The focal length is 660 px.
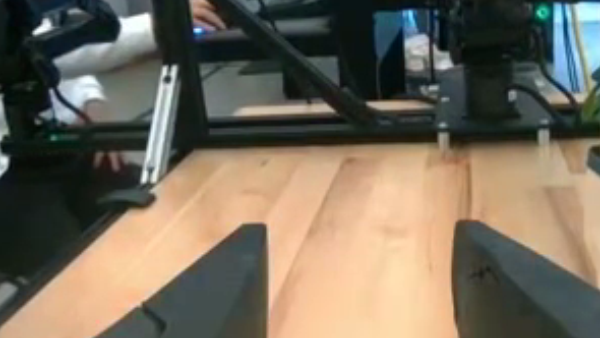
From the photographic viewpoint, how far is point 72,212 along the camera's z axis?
2.417ft

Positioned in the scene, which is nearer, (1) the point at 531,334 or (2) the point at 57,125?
(1) the point at 531,334

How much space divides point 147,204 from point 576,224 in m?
0.399

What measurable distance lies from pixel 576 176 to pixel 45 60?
0.616 metres

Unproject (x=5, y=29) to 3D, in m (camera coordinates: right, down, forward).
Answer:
(-0.327, -0.155, 0.723)

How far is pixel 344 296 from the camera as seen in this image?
473 millimetres

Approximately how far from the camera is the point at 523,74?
2.473 ft

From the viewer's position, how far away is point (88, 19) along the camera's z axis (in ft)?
2.586

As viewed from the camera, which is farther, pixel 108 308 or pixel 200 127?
pixel 200 127

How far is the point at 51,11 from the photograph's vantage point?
75.8 cm

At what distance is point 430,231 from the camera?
0.549m

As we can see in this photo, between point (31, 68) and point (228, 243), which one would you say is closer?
point (228, 243)

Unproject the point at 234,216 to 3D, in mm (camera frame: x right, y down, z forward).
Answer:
(-60, 44, 619)

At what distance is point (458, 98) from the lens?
79.9 centimetres

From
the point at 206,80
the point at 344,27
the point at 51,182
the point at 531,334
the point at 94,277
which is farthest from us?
the point at 344,27

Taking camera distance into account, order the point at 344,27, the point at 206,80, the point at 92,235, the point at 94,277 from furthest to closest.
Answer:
1. the point at 344,27
2. the point at 206,80
3. the point at 92,235
4. the point at 94,277

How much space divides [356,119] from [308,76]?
75 mm

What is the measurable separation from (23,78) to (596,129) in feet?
2.264

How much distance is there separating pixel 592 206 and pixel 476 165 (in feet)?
0.901

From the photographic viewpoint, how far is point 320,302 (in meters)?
0.468

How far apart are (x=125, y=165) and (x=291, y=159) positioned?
0.700 feet

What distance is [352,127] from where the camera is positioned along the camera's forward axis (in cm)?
77.4

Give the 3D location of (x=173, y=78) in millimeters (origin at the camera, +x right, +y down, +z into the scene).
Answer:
(-150, -108, 783)
